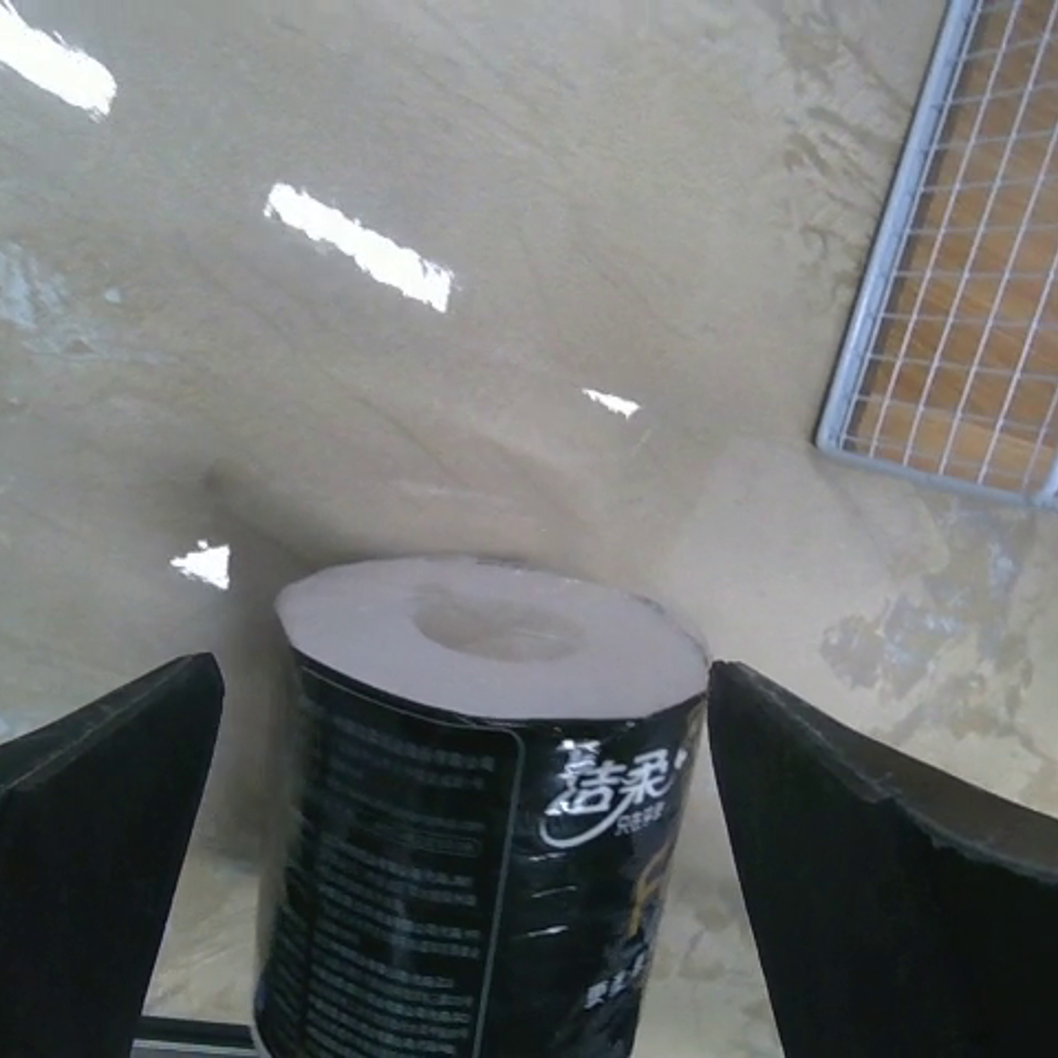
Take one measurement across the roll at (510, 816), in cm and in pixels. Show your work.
Physical span ≈ 7.7 cm
Endpoints: (290, 803), (678, 826)
Span in the image = √((678 − 290)² + (826 − 803)²) = 389 px
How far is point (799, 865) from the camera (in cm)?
10.5
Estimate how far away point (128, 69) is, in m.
0.18
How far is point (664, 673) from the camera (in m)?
0.18
